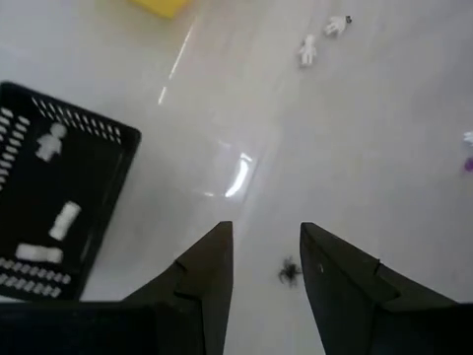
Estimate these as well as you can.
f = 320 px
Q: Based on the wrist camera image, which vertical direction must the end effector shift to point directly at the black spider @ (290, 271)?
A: Down.
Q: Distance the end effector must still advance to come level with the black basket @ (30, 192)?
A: Approximately 169 millimeters.
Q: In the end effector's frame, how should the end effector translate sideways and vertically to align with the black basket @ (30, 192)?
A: Left by 201 millimeters; down by 53 millimeters.
